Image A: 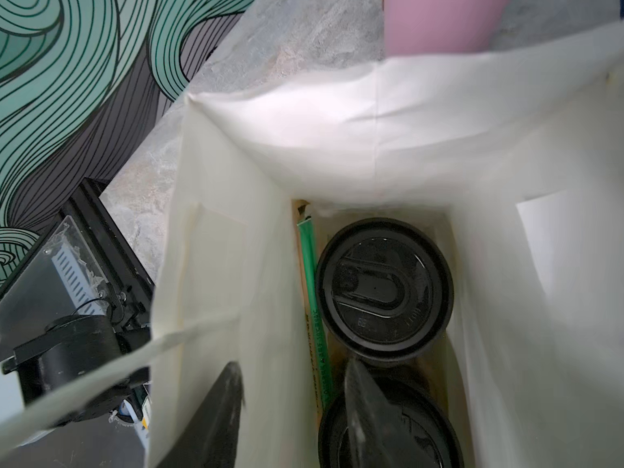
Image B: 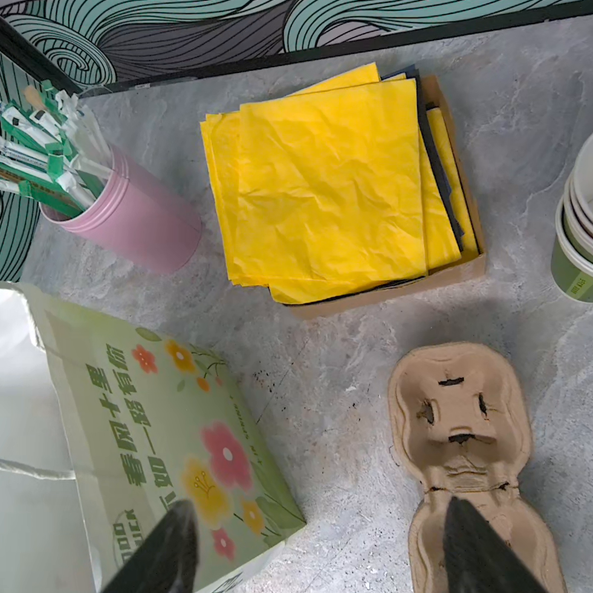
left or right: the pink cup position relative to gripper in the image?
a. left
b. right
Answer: a.
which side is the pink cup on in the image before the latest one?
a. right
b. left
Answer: a.
